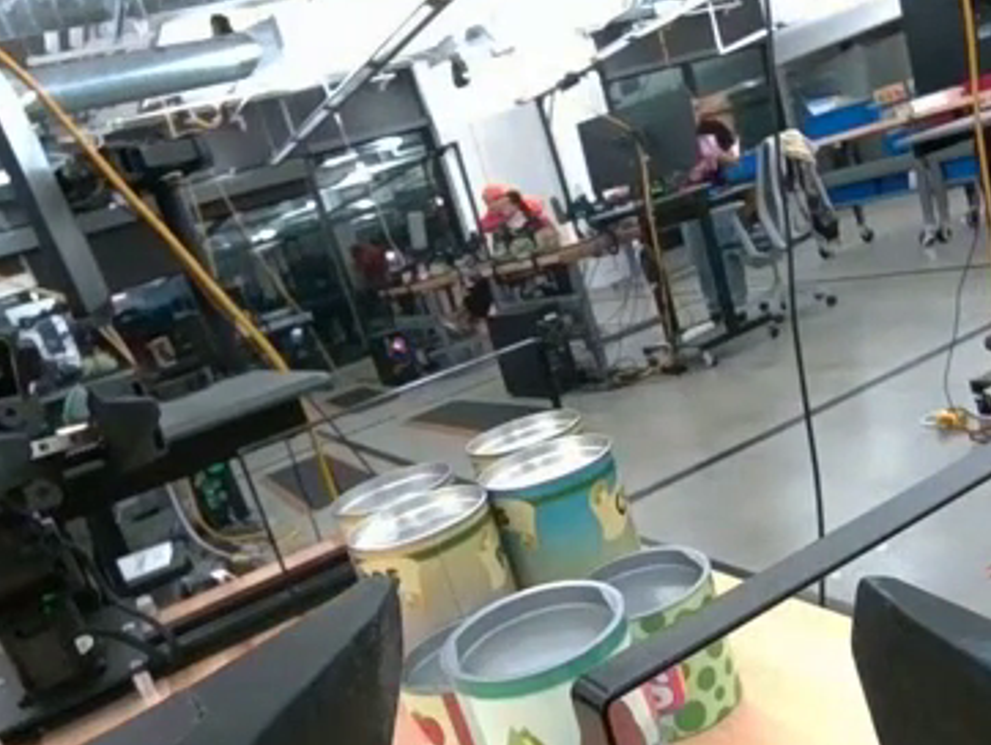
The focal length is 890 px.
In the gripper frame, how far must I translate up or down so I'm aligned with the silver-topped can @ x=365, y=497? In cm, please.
Down: 13.0 centimeters
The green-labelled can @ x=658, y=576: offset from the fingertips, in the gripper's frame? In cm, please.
Right: 3.2 centimeters, down: 12.3 centimeters and forward: 23.7 centimeters
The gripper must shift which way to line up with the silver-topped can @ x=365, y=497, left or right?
Left
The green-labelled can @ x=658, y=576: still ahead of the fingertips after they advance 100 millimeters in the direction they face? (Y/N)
Y
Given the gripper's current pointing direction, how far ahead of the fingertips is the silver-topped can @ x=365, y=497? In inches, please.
~13.3 inches
